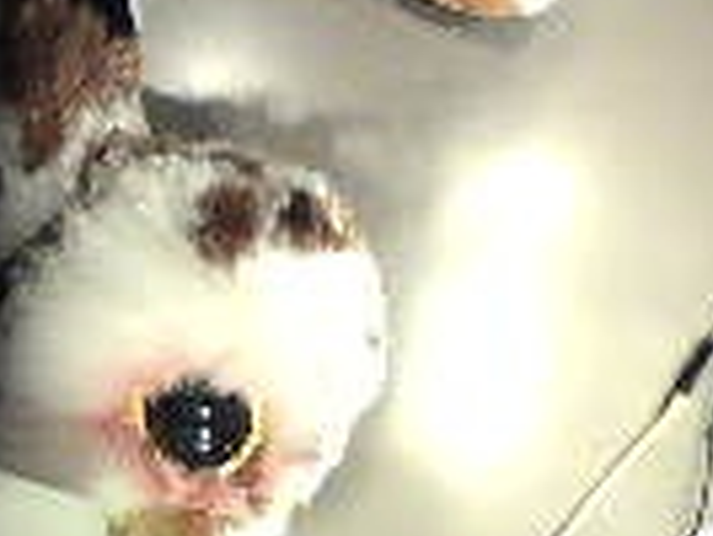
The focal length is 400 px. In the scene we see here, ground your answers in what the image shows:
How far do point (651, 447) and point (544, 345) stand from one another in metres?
0.185

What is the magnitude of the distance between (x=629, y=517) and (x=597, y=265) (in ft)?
0.901

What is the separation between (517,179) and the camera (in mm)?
225

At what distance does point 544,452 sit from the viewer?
262 millimetres

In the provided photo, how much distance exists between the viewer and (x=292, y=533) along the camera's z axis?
0.785 feet

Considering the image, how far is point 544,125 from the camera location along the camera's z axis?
22.2cm

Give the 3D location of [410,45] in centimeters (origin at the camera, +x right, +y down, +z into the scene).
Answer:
(2.1, -12.0, 20.3)

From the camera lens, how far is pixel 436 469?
24.9 cm

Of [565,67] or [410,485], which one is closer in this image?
[565,67]

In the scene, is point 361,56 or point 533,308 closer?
point 361,56

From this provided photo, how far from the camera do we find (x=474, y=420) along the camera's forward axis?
0.248 m

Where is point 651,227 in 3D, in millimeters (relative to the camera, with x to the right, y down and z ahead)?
(219, -29, 248)

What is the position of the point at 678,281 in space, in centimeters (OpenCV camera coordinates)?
(26.1, 1.7, 26.1)

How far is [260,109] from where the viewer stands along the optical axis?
0.200m

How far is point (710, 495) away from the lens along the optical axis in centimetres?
32.7

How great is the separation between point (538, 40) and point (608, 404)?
11.01 inches

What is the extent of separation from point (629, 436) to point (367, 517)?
0.227 meters

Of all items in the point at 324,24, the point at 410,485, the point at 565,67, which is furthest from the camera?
the point at 410,485

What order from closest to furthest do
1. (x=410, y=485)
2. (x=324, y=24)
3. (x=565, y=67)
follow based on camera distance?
(x=324, y=24)
(x=565, y=67)
(x=410, y=485)

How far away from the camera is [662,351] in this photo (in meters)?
0.270

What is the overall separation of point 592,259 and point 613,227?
0.030 m

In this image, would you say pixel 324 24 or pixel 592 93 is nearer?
pixel 324 24

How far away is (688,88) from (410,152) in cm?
25.3
